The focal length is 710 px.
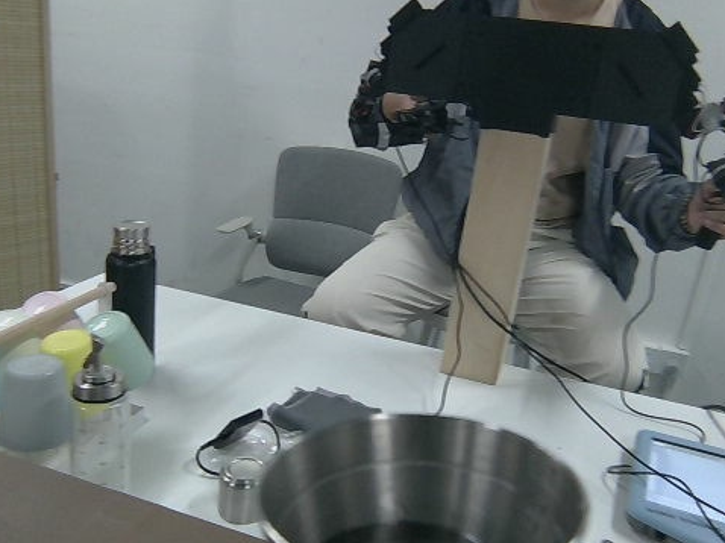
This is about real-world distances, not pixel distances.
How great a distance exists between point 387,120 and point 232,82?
1320mm

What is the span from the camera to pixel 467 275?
42.70 inches

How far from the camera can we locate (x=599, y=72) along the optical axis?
0.95m

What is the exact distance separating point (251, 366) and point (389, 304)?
14.32 inches

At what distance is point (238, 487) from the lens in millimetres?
739

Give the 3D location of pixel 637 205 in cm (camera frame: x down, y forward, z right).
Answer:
(-12.6, 137.7, 52.9)

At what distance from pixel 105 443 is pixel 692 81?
0.85 m

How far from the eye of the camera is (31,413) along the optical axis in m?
0.69

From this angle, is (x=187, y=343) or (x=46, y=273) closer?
(x=187, y=343)

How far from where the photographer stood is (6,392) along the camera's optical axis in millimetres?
691

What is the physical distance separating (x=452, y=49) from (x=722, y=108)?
36.7 cm

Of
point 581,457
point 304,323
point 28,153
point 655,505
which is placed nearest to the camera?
point 655,505

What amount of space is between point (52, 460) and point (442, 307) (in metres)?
0.91

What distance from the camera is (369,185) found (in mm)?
2267

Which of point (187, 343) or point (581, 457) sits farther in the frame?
point (187, 343)

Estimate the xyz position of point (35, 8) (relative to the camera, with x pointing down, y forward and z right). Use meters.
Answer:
(-0.645, 1.740, -0.801)

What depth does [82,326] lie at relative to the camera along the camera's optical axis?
831 mm

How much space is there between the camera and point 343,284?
53.09 inches

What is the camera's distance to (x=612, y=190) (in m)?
1.40

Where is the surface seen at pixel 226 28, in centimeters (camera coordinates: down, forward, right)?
(-81.9, 240.7, -45.8)

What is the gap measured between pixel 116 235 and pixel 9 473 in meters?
0.41

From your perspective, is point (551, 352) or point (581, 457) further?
point (551, 352)

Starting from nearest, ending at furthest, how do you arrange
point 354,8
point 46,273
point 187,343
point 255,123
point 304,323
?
1. point 187,343
2. point 304,323
3. point 46,273
4. point 354,8
5. point 255,123
